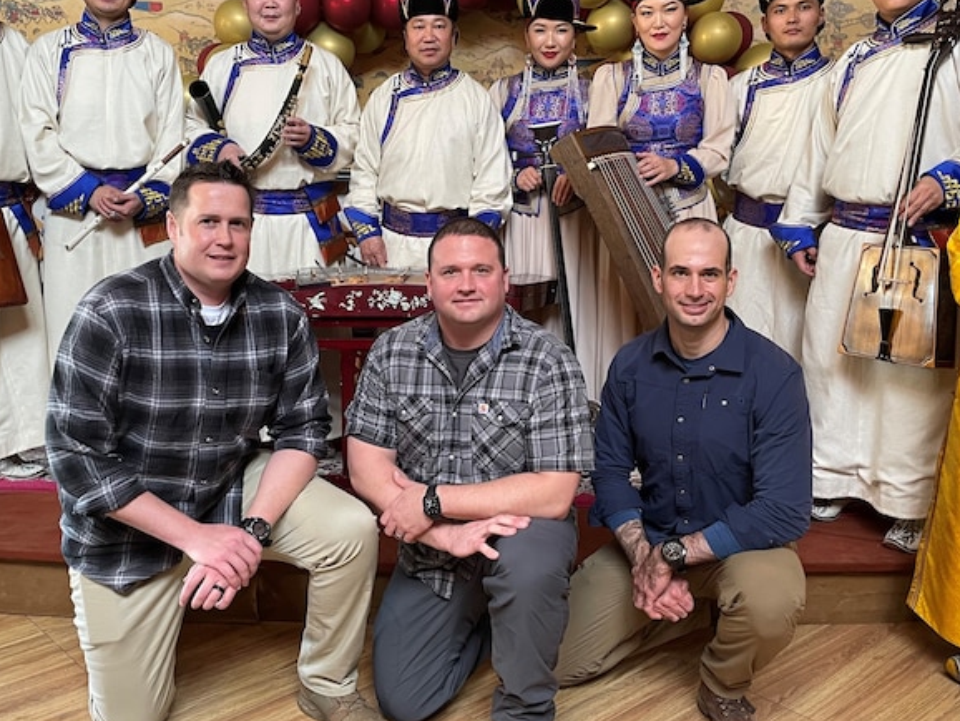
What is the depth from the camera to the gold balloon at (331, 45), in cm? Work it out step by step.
Edge pixels: (311, 31), (354, 60)
Real span parallel to the image plane ~ 28.6 cm
Apparent span = sqrt((354 - 311)**2 + (60 - 31)**2) = 52 px
Focal length ~ 930 px
Distance = focal length * real span / apparent span = 930 * 28.6 / 52 = 511.5 cm
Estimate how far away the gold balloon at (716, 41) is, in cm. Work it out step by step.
Edge pixels: (688, 36), (743, 36)
Real span parallel to the image plane ~ 28.5 cm
Apparent span = 743 - 688 = 55 px
Distance = focal length * real span / apparent span = 930 * 28.5 / 55 = 481.9 cm
